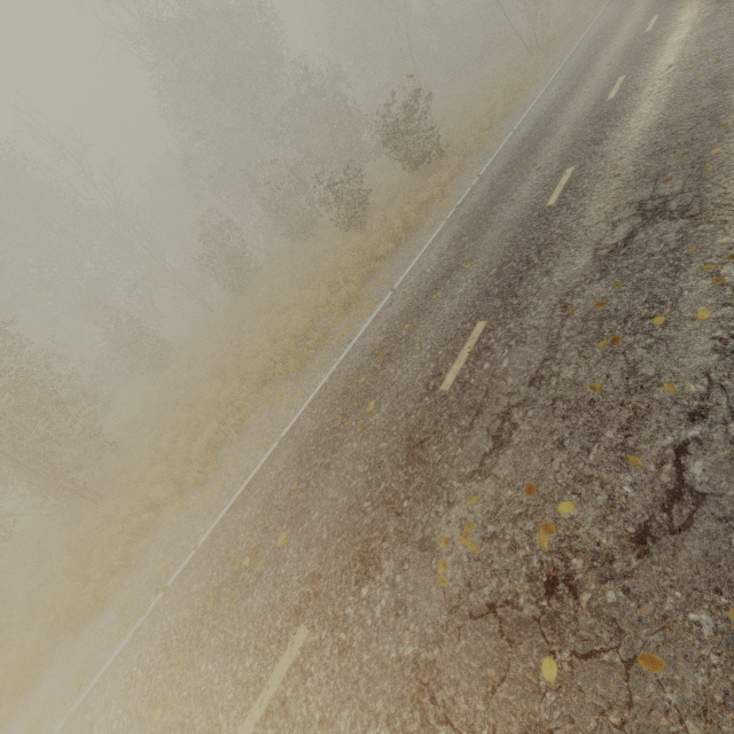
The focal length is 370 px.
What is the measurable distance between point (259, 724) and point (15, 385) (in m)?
13.0

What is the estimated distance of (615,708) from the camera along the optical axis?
244 cm

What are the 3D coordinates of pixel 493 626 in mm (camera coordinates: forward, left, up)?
(3123, -1078, -2211)

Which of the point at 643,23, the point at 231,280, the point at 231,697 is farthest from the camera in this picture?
the point at 231,280

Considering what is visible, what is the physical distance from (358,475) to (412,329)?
331 cm

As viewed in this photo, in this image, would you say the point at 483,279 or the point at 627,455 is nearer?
the point at 627,455

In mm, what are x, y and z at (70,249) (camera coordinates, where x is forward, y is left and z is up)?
(25391, 20511, 8133)

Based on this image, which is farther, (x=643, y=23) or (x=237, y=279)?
(x=237, y=279)

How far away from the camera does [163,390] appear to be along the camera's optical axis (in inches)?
718

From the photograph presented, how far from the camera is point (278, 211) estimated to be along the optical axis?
75.6ft

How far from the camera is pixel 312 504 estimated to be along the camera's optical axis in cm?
555

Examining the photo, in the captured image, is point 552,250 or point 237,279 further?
point 237,279

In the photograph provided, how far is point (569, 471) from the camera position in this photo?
3.65 m

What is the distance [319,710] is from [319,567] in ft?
4.52

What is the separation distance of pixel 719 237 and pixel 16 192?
31.1 m

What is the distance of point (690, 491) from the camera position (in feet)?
9.87

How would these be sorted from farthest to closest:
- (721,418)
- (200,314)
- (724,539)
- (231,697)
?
1. (200,314)
2. (231,697)
3. (721,418)
4. (724,539)

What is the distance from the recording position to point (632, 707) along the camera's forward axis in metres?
2.40

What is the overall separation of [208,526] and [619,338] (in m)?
7.71

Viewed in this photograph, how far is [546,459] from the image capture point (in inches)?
153

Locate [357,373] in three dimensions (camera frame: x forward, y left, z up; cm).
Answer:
(764, 20, -13)

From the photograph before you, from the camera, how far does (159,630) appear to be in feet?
18.8
